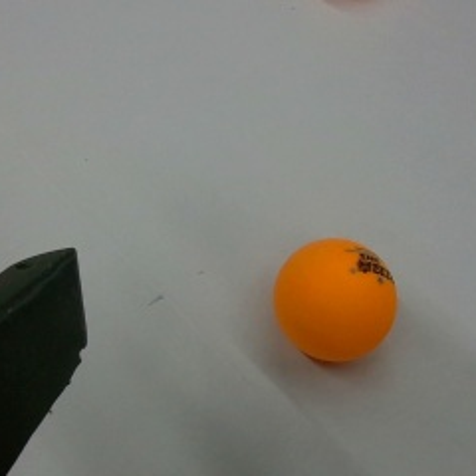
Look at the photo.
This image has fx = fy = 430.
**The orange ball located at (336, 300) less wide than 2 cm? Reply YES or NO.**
NO

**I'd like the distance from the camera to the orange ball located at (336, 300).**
~12.5 cm

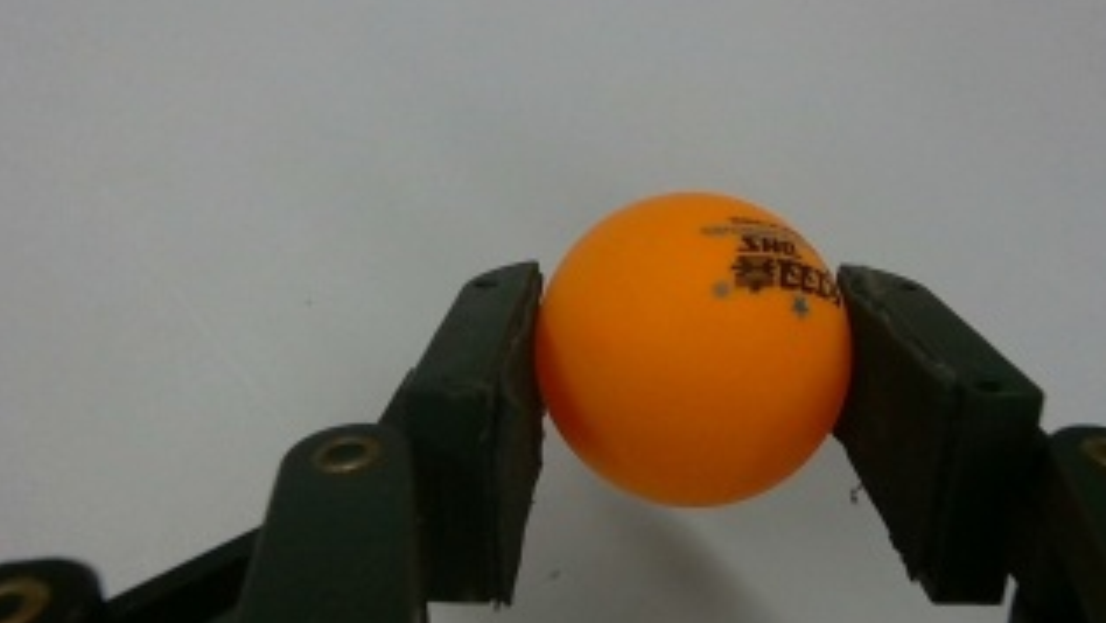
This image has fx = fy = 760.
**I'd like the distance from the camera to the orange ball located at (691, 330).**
~7.6 cm

